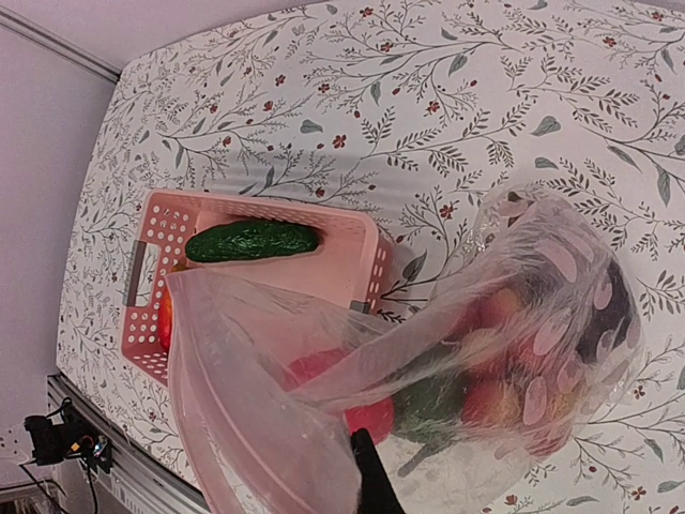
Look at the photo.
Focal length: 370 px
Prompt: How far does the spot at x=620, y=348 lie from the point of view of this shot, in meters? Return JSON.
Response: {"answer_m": 0.237}

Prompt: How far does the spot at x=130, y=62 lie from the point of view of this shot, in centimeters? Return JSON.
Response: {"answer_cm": 65.5}

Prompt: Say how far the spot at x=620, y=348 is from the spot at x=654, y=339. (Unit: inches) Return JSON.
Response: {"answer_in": 1.6}

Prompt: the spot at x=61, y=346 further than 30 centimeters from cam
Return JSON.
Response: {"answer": true}

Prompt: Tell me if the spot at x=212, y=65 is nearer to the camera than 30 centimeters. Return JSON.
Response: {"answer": false}

